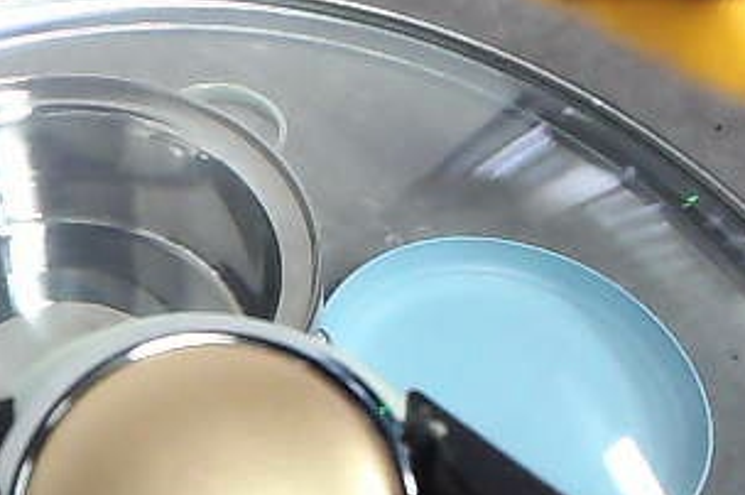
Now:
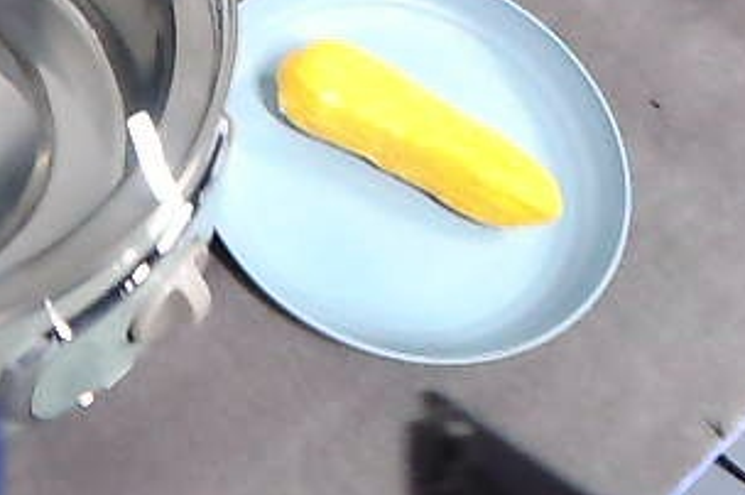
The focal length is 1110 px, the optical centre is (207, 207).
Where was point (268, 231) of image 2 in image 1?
hidden
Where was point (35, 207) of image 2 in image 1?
hidden
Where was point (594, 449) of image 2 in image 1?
out of view
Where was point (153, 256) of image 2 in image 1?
hidden
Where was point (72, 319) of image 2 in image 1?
hidden
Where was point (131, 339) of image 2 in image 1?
out of view
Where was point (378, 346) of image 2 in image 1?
out of view
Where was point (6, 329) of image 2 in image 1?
hidden
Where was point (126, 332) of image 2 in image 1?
out of view
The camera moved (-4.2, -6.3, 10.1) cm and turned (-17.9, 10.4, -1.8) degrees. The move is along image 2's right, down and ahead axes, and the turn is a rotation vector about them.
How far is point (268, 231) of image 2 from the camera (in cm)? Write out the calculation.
In image 1: hidden, so can't triangulate
Estimated depth ≈ 47.1 cm
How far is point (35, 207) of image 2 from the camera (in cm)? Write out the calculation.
In image 1: hidden, so can't triangulate
Estimated depth ≈ 41.9 cm
